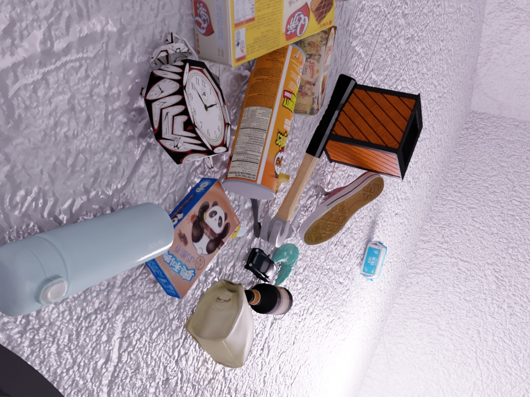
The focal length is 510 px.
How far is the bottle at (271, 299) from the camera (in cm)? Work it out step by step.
Edges: (245, 295), (292, 299)
Real size ≈ 9.2 cm
Size in pixels = √((292 − 245)² + (299 − 295)²) = 47 px
Distance = focal length × real size / size in pixels = 510 × 9.2 / 47 = 99.8 cm
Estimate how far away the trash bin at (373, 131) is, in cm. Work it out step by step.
Edges: (336, 118), (418, 139)
Real size ≈ 18.3 cm
Size in pixels = √((418 − 336)² + (139 − 118)²) = 85 px
Distance = focal length × real size / size in pixels = 510 × 18.3 / 85 = 109.8 cm
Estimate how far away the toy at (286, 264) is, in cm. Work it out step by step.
Edges: (296, 246), (274, 284)
Real size ≈ 9.3 cm
Size in pixels = √((296 − 274)² + (284 − 246)²) = 44 px
Distance = focal length × real size / size in pixels = 510 × 9.3 / 44 = 107.8 cm
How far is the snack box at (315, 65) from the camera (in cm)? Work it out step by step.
Edges: (319, 31), (304, 115)
Real size ≈ 14.4 cm
Size in pixels = √((319 − 304)² + (115 − 31)²) = 85 px
Distance = focal length × real size / size in pixels = 510 × 14.4 / 85 = 86.4 cm
